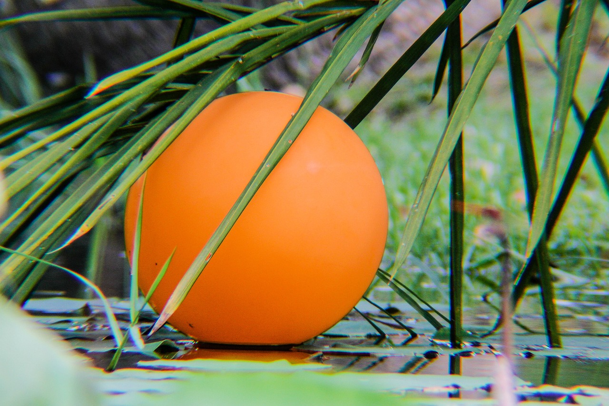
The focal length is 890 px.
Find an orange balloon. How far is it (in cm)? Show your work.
Pixel: (274, 230)
Opposite edges: (139, 263), (382, 184)
Size in the image = sqrt((382 - 139)^2 + (263 - 184)^2) = 256 px
Actual size ≈ 24.3 cm
Depth = focal length * actual size / size in the image = 890 * 24.3 / 256 = 84.5 cm
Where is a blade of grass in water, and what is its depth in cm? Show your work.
Pixel: (529, 177)
Opposite edges: (512, 33), (551, 345)
Size in the image = sqrt((551 - 512)^2 + (345 - 33)^2) = 314 px
Actual size ≈ 31.3 cm
Depth = focal length * actual size / size in the image = 890 * 31.3 / 314 = 88.7 cm
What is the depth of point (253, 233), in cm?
81.7
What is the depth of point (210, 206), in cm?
82.4
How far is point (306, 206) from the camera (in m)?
0.827
